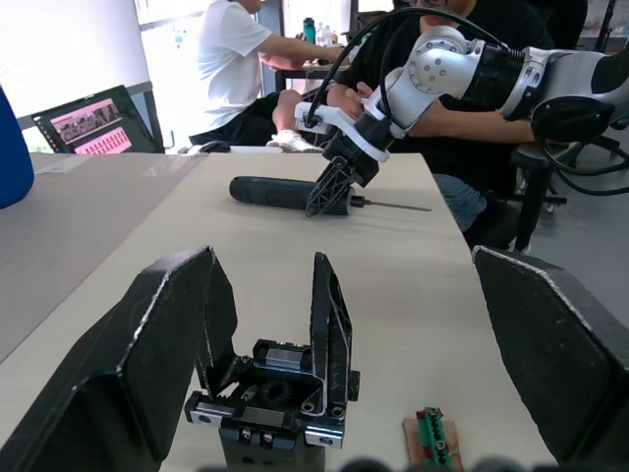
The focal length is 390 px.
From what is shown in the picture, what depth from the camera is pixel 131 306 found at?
6.9 centimetres

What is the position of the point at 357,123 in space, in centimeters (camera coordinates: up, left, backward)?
(12.6, -5.0, -43.6)

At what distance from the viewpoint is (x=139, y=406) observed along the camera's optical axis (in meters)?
0.06

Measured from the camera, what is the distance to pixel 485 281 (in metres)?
0.10

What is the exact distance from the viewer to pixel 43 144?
877 millimetres

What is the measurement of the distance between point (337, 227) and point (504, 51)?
24.6 cm

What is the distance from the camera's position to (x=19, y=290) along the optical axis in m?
0.39

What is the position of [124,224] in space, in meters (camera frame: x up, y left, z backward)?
(0.014, 0.244, -0.499)

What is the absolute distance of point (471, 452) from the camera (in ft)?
0.73

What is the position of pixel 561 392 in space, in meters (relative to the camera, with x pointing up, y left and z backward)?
(-0.028, -0.044, -0.068)

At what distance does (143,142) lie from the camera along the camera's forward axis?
1.15m

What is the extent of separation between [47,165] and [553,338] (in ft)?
2.89

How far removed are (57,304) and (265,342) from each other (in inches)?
10.18

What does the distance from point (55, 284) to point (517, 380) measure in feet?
1.43

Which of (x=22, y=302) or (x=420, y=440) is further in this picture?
(x=22, y=302)

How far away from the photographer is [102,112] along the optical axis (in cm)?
101.8

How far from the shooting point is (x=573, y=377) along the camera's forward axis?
0.214ft

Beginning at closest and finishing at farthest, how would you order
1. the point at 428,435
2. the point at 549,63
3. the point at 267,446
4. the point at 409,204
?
the point at 267,446, the point at 428,435, the point at 549,63, the point at 409,204

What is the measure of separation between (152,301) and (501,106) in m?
0.40

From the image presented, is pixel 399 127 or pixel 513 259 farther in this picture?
pixel 399 127

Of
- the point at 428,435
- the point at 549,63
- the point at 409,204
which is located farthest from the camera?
the point at 409,204

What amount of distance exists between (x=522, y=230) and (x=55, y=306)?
3.456 ft

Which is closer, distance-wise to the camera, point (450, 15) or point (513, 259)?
point (513, 259)
